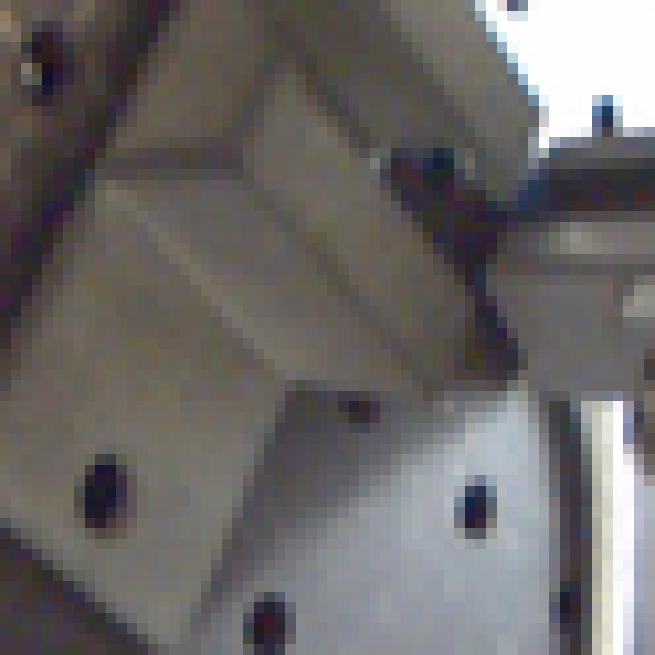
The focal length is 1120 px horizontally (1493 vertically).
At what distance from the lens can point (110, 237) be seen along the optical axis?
108mm

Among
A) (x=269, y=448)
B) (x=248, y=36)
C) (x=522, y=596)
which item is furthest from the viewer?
(x=522, y=596)

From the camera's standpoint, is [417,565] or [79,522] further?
[417,565]

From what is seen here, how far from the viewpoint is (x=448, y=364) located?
10.4 cm

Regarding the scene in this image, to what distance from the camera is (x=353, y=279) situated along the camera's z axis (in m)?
0.097

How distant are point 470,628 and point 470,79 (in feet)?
0.211

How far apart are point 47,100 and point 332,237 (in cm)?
3.4

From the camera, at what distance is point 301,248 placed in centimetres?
9.5

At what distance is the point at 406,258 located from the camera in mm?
100

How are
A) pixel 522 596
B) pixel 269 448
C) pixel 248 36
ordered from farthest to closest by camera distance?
pixel 522 596 → pixel 269 448 → pixel 248 36

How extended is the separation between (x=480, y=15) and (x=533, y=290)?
0.028 metres

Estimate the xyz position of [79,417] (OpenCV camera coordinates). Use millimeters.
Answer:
(-24, 7, 107)

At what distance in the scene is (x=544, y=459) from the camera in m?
0.154

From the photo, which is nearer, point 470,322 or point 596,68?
point 470,322

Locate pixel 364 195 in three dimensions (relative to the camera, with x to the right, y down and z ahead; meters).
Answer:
(0.003, -0.009, 0.097)

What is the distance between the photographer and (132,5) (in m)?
0.112

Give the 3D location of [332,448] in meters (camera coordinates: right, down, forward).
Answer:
(0.001, 0.011, 0.131)

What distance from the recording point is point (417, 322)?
0.101 m

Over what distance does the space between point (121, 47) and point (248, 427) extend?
33 mm

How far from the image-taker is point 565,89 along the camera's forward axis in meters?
0.154

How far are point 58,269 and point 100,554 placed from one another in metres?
0.022

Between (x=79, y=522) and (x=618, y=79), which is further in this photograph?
(x=618, y=79)

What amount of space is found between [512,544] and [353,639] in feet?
0.093
